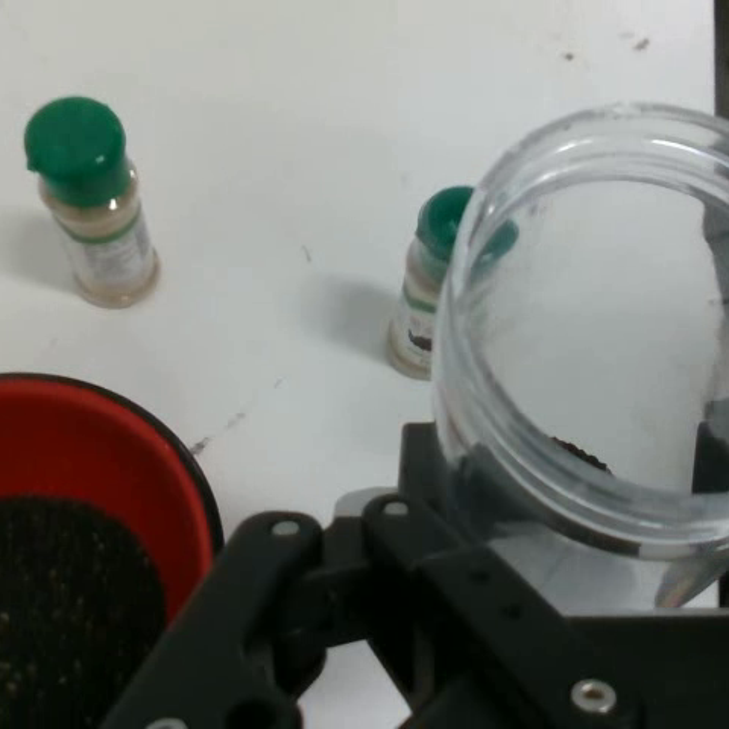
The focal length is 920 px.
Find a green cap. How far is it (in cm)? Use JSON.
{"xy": [76, 135], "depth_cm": 34.6}
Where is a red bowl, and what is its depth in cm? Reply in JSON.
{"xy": [15, 433], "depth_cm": 35.8}
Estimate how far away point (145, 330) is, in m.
0.43
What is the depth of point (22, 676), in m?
0.32
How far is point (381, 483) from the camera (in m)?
0.41
